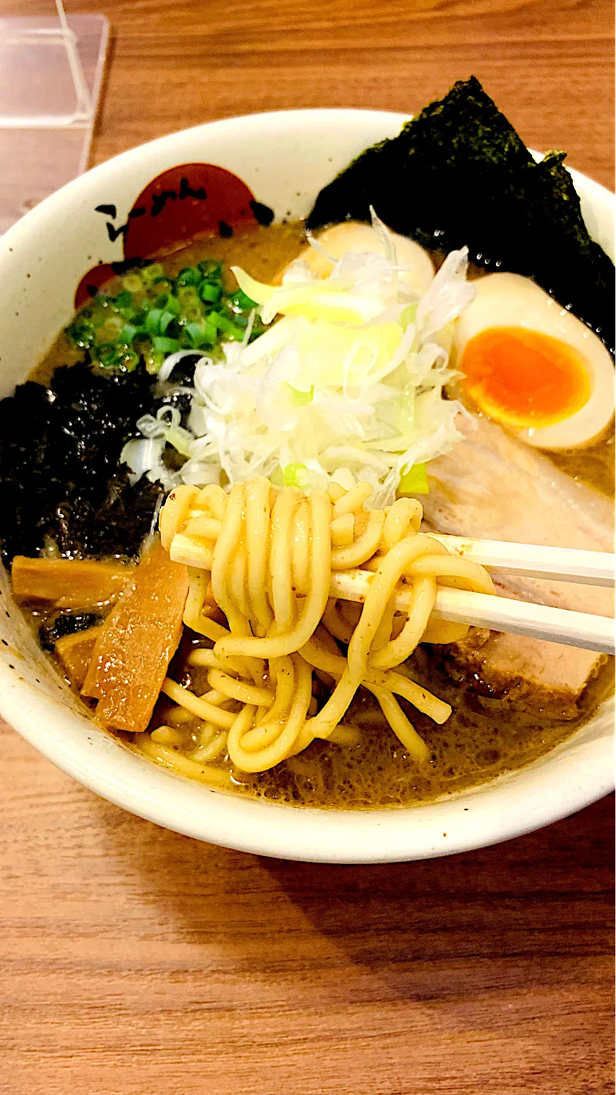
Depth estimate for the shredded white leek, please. roughly 271 mm
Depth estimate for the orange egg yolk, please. roughly 297 mm
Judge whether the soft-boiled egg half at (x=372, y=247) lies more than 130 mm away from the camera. yes
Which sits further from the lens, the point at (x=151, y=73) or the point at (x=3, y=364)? the point at (x=151, y=73)
